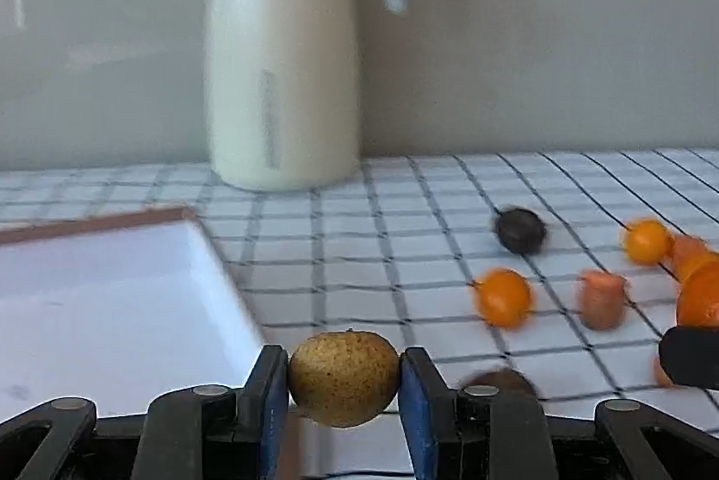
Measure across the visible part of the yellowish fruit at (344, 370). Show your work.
Actual size ~ 2.3 cm
Endpoints: (344, 331), (344, 427)
Size in pixels = 427 - 331 = 96 px
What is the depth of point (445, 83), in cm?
63.6
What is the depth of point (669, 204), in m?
0.514
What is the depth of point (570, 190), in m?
0.547
